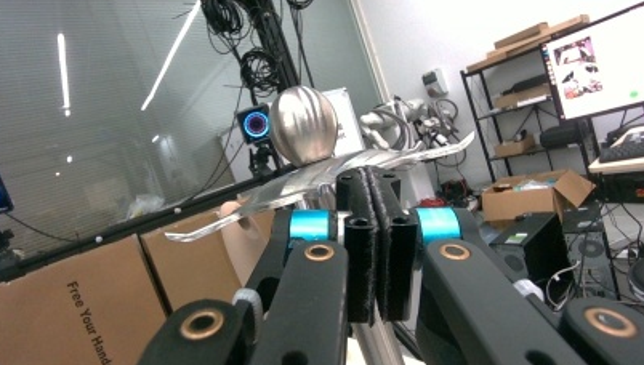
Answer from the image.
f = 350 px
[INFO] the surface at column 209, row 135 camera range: 2.90 meters.
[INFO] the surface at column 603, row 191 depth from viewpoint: 2.39 meters.
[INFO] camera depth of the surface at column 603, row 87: 1.35 meters.
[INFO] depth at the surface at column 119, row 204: 2.52 meters.
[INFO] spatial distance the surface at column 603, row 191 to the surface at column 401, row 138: 1.51 meters.
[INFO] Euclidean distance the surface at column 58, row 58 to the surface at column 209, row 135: 1.12 meters.
